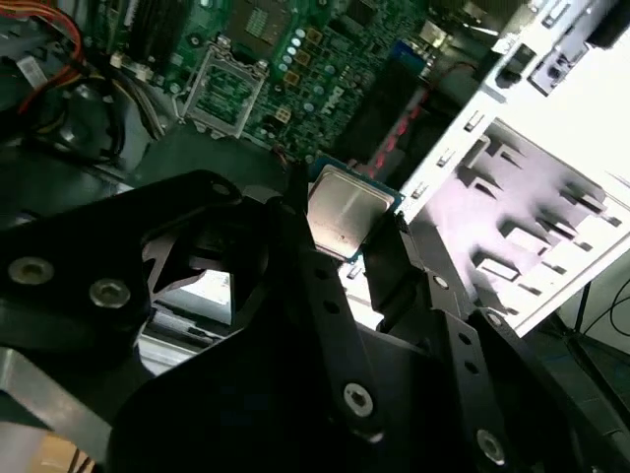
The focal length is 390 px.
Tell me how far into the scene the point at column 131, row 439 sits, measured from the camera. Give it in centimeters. 5.1 cm
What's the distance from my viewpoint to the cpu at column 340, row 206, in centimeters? 14.4 cm
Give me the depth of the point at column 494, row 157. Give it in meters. 0.357 m
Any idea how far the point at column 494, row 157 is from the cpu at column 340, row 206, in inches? 10.7 in
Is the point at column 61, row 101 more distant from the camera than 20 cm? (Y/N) Y
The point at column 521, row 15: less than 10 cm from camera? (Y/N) N
